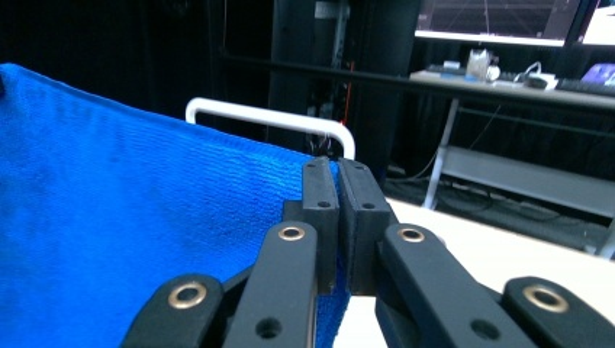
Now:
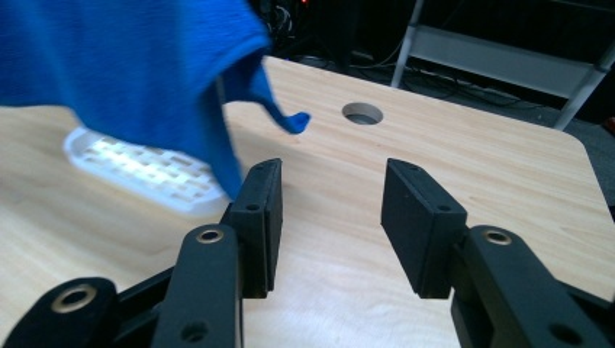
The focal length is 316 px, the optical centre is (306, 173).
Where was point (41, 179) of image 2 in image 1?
hidden
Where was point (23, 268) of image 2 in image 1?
out of view
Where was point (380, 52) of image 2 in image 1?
[413, 167]
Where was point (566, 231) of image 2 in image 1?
out of view
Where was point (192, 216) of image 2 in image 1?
hidden
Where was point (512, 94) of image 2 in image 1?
[550, 210]
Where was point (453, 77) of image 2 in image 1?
[486, 191]
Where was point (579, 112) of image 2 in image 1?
out of view
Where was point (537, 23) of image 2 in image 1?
[562, 146]
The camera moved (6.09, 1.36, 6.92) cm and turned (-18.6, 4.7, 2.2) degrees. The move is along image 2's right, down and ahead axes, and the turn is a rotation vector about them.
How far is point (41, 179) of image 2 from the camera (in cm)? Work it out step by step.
Match in image 1: hidden, so can't triangulate
Estimated depth ≈ 27.1 cm
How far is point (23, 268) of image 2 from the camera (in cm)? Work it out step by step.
Match in image 1: out of view, so can't triangulate
Estimated depth ≈ 21.2 cm
